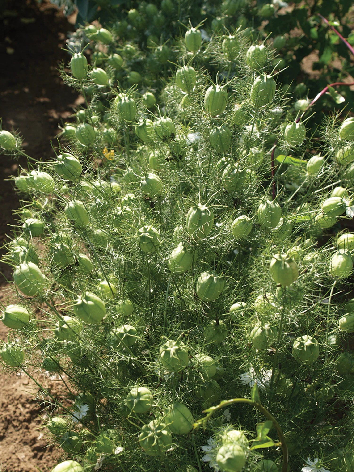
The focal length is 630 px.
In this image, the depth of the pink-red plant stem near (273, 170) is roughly 60 cm.
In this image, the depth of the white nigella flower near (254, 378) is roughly 46 cm.
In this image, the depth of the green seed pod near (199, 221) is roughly 43 cm.
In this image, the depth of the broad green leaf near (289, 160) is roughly 54 cm.
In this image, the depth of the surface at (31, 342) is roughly 49 cm.
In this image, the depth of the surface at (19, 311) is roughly 45 cm.
